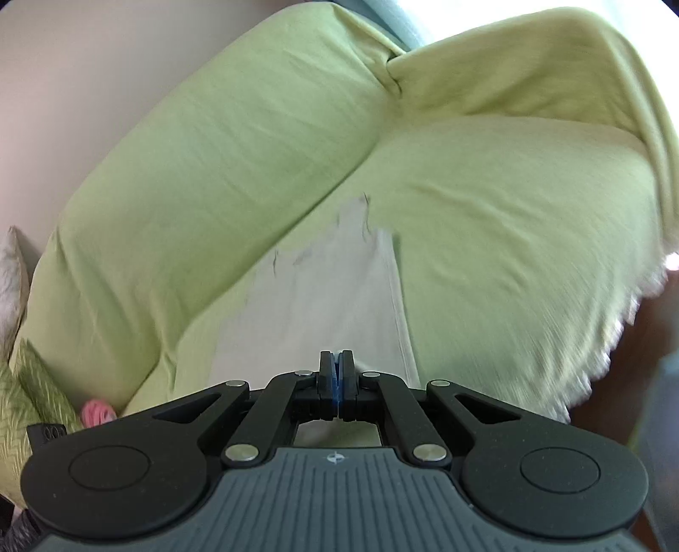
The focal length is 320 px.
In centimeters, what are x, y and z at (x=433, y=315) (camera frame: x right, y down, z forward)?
(8.4, 2.0, 28.5)

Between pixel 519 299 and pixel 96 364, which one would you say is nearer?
pixel 519 299

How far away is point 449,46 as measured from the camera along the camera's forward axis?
451mm

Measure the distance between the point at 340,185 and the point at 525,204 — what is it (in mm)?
437

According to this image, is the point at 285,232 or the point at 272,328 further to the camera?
the point at 285,232

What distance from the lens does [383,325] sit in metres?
0.306

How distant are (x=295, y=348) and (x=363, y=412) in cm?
26.7

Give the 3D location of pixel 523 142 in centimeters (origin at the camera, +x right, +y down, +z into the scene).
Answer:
(24.0, -20.0, 34.2)

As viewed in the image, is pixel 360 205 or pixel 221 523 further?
pixel 360 205

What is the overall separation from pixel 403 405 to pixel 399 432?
0.014 metres

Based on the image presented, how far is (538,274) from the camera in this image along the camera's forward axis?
241mm

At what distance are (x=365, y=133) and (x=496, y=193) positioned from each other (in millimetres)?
528

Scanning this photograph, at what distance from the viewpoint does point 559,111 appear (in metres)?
0.336

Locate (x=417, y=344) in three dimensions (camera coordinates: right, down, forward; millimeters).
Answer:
(67, 45, 278)

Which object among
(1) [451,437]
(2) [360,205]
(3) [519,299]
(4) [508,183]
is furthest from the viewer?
(2) [360,205]

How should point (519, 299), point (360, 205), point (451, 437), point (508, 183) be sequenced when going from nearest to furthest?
point (451, 437) → point (519, 299) → point (508, 183) → point (360, 205)

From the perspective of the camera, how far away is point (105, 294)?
669 mm

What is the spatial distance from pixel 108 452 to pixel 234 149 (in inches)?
28.48

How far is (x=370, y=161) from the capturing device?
0.627 m

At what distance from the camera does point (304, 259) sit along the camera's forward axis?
0.504 m

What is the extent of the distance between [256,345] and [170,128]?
546mm

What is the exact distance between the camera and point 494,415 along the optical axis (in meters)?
0.073

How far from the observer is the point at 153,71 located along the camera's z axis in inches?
28.61
